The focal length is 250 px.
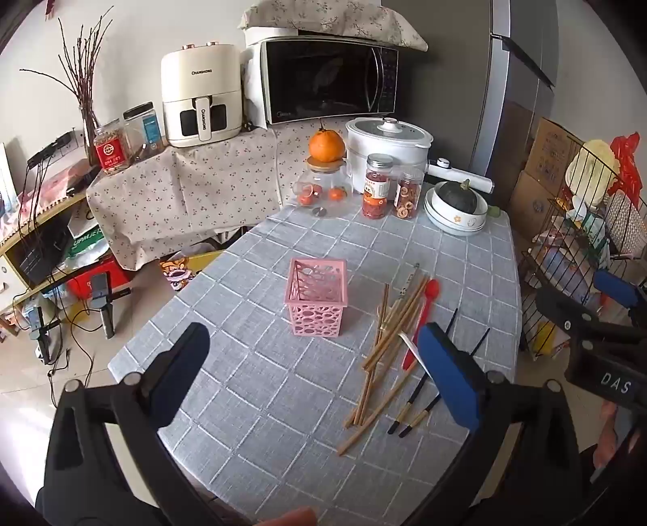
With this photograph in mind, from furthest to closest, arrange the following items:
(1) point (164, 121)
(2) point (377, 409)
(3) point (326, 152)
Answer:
(1) point (164, 121)
(3) point (326, 152)
(2) point (377, 409)

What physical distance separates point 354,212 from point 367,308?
0.273 meters

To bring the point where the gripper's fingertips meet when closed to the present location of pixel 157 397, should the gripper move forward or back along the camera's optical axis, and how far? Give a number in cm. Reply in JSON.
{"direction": "back", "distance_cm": 7.1}

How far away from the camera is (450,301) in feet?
1.325

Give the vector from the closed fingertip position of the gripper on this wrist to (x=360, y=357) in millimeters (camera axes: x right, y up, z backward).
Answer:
(71, -116, -210)

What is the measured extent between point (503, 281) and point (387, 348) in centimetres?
32.8

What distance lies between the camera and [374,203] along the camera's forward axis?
550 millimetres

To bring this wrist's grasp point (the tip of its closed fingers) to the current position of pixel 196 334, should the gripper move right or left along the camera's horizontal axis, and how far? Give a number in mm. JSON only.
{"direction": "left", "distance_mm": 48}

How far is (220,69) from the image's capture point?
1.596 feet

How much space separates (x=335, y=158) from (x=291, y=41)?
0.352m

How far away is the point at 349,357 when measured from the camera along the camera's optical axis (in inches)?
13.46

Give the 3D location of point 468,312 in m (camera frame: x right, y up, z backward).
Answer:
(0.286, -0.106, -0.383)

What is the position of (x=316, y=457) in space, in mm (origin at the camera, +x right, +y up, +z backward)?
(6, -255, -236)

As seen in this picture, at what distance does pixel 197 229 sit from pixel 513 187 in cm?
139.6

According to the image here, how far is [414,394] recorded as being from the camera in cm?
28.8

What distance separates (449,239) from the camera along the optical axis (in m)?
0.526

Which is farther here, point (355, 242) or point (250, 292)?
point (355, 242)

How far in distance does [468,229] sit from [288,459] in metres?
0.573

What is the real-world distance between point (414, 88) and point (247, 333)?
1.023 metres

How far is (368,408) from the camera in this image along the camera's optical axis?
284 mm

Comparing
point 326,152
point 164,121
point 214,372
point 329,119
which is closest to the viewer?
point 214,372

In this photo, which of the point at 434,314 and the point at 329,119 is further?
the point at 329,119

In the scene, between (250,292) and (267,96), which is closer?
(250,292)

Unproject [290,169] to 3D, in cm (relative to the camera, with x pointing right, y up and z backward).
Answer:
(-7.1, 27.2, -75.9)

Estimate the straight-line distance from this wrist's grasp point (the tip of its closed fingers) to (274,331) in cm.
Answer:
26.5

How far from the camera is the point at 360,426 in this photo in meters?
0.265

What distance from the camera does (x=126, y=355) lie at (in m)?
0.319
